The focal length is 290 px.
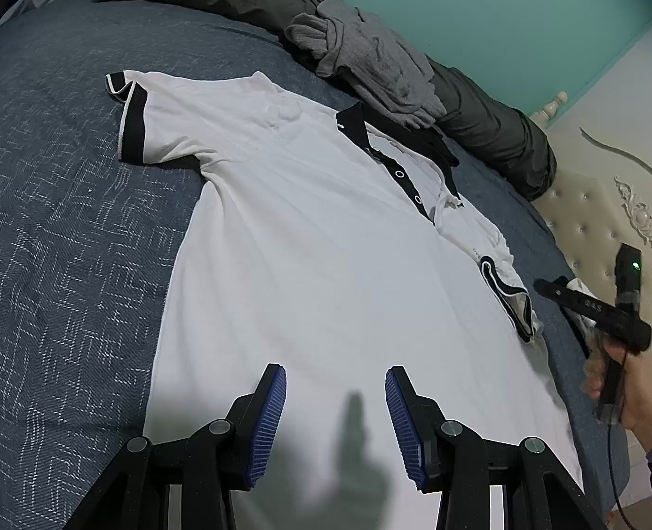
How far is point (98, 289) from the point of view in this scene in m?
0.10

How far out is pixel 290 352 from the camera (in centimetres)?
13.8

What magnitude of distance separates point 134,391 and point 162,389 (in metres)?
0.01

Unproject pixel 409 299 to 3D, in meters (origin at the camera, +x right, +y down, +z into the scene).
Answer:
(0.063, 0.025, 0.214)

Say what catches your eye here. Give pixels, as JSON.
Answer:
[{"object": "blue woven bedspread", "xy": [61, 237]}]

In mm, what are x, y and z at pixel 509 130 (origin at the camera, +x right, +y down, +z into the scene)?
(636, -496, 797)

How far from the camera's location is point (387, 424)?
14.0 cm

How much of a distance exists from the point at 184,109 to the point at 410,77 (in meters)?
0.66

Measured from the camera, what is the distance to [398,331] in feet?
0.61

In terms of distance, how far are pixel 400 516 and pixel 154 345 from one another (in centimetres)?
15.5

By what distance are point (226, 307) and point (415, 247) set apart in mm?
187

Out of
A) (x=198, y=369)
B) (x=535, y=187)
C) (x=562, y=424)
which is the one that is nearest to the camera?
(x=198, y=369)

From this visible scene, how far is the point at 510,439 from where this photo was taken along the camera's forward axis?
0.18 metres

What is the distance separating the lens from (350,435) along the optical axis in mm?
128

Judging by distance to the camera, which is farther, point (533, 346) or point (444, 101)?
point (444, 101)

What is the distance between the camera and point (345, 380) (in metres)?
0.14

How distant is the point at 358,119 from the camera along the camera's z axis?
362 millimetres

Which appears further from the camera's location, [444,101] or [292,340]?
[444,101]
